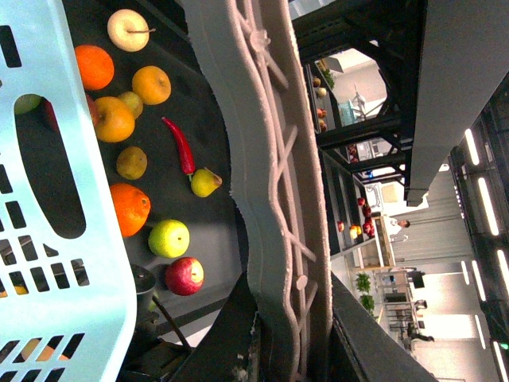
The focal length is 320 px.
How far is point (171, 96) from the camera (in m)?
0.81
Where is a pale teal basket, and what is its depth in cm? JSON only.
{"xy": [96, 312], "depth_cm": 23.3}
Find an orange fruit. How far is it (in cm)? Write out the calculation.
Pixel: (131, 203)
Opposite edges: (127, 184), (138, 230)
Span in the image = √((138 - 127)² + (230 - 184)²) = 47 px
True span ≈ 8.3 cm
Distance from the camera = focal length × true span / span in the image = 320 × 8.3 / 47 = 56.5 cm
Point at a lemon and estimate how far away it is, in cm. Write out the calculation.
Pixel: (131, 161)
Opposite edges: (131, 146), (131, 179)
Span in the image = 179 - 146 = 33 px
True span ≈ 6.3 cm
Distance from the camera = focal length × true span / span in the image = 320 × 6.3 / 33 = 61.1 cm
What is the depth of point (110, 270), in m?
0.23
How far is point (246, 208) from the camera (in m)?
0.07
